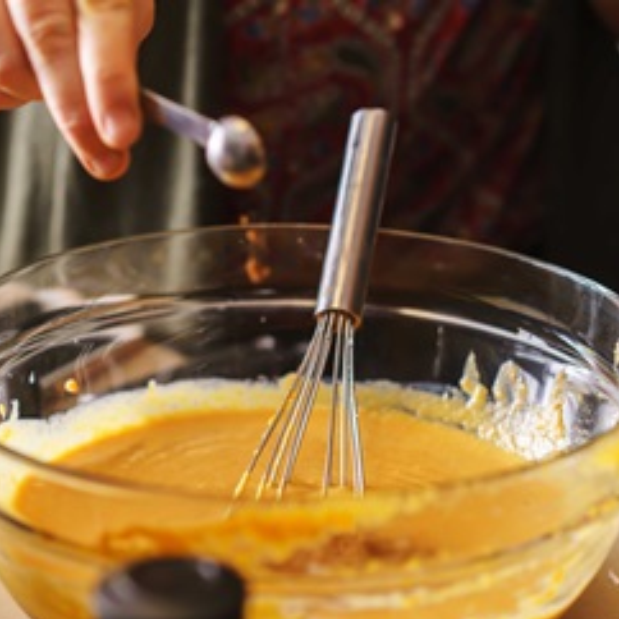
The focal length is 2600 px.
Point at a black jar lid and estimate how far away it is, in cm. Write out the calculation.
Location: (172, 615)
Edges: (98, 617), (241, 612)
Apparent size = √((241 - 98)² + (617 - 612)²) = 143 px
Real size ≈ 3.8 cm
Depth = focal length · real size / apparent size = 2600 · 3.8 / 143 = 69.1 cm
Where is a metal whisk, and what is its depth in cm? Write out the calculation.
Location: (333, 323)
Edges: (282, 492), (379, 113)
Apparent size = √((379 - 282)² + (492 - 113)²) = 391 px
Real size ≈ 14.0 cm
Depth = focal length · real size / apparent size = 2600 · 14.0 / 391 = 93.1 cm
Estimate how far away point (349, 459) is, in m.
1.005
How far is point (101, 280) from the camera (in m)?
1.067
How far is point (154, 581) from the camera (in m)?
0.706
